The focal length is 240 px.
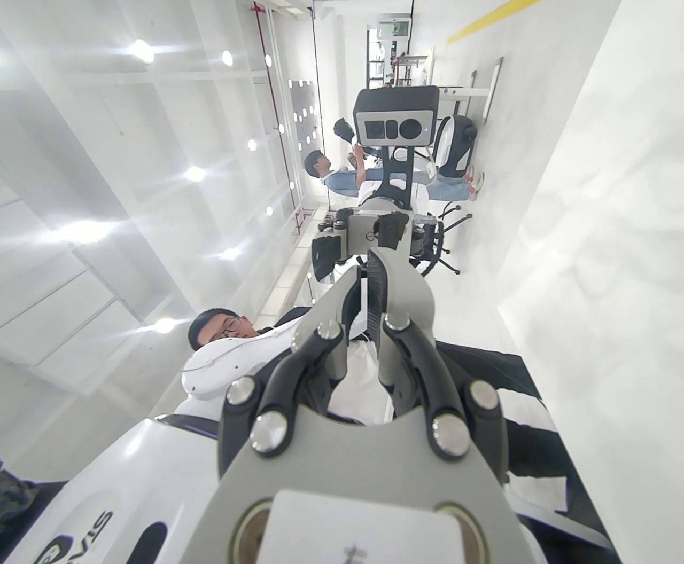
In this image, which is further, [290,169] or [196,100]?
[290,169]

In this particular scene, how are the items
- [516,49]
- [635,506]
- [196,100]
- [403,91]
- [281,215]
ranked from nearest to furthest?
[403,91], [635,506], [516,49], [196,100], [281,215]

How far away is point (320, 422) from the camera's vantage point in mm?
61

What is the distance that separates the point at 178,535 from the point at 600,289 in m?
0.544

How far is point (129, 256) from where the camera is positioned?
3.201 meters

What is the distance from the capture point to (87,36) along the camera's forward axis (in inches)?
102.66

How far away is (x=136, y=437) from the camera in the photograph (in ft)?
1.153

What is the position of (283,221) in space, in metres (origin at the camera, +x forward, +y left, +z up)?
(6.300, 2.095, 1.121)

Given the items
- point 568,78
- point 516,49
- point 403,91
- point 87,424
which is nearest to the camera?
point 403,91

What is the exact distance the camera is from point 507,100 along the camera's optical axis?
1838mm

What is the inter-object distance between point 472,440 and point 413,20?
24.642 feet

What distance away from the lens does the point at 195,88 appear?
391.7 centimetres

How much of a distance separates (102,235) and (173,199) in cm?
101.2

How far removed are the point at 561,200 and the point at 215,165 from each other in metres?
5.239

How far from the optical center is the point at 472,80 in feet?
8.411

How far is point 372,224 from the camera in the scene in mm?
210

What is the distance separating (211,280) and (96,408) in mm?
2117

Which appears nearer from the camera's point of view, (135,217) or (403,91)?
(403,91)

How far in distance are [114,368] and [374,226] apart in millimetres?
4455

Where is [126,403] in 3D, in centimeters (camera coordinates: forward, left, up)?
(317.5, 315.2, -186.8)

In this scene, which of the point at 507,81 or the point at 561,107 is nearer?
the point at 561,107

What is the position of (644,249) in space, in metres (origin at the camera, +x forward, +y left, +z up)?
(0.228, -0.271, 0.014)

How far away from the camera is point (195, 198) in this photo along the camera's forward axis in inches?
156.44
